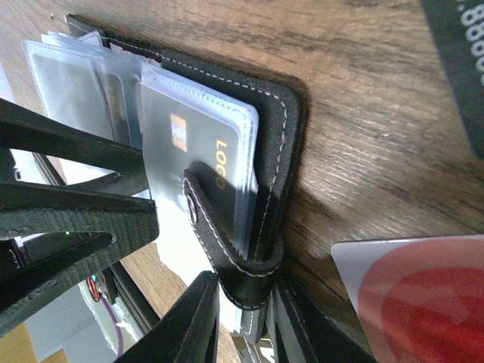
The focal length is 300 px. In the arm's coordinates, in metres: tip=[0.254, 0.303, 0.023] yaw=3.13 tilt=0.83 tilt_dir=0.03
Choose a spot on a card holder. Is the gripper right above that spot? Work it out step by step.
Card holder: at (246, 280)
Spot straight below the gripper: (268, 272)
Error right in the picture: about 0.009 m, after correcting for the viewing angle (in raw pixels, the point is left of the landing spot)
Error up in the picture: about 0.017 m, after correcting for the viewing angle (in raw pixels, the point is below the landing spot)
Picture right, in the arm's axes = (cos(yaw), sin(yaw)) = (cos(3.13), sin(3.13)) = (-1.000, 0.012)
Picture up, in the arm's axes = (-sin(yaw), cos(yaw)) = (-0.012, -1.000)
Move = error right * picture right + error up * picture up = 0.009 * (-1.000, 0.012) + 0.017 * (-0.012, -1.000) = (-0.009, -0.017) m
Target = tip + move = (0.254, 0.303) + (-0.009, -0.017) = (0.245, 0.286) m
Distance to move = sqrt((-0.009)^2 + (-0.017)^2) = 0.019 m
Lined up (within 0.02 m)? 0.019 < 0.02, so yes
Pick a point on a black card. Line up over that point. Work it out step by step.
Black card: at (456, 20)
Spot straight below the gripper: (268, 272)
Error right in the picture: about 0.035 m
Error up in the picture: about 0.075 m
Picture right, in the arm's axes = (cos(yaw), sin(yaw)) = (cos(3.13), sin(3.13)) = (-1.000, 0.012)
Picture up, in the arm's axes = (-sin(yaw), cos(yaw)) = (-0.012, -1.000)
Move = error right * picture right + error up * picture up = 0.035 * (-1.000, 0.012) + 0.075 * (-0.012, -1.000) = (-0.036, -0.075) m
Target = tip + move = (0.254, 0.303) + (-0.036, -0.075) = (0.218, 0.228) m
Distance to move = sqrt((-0.036)^2 + (-0.075)^2) = 0.083 m
Already lined up (within 0.02 m)? 0.083 >= 0.02, so no
